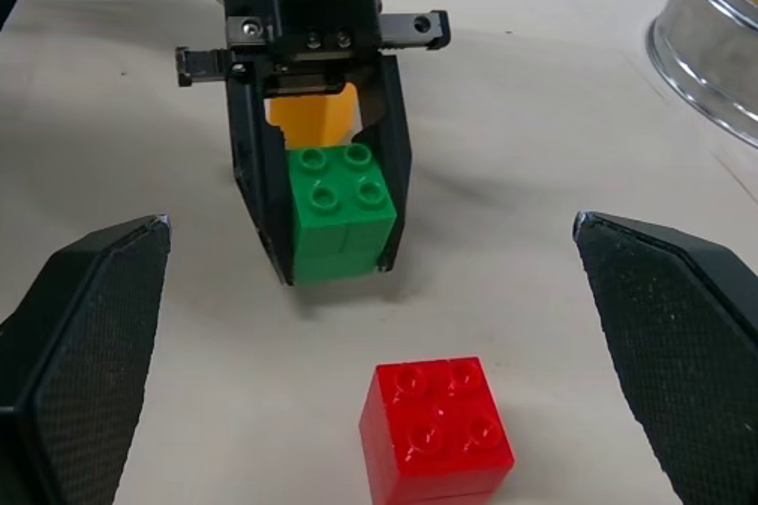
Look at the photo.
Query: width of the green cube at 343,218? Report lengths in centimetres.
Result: 3.2 centimetres.
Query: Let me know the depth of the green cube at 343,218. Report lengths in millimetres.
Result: 184 millimetres.
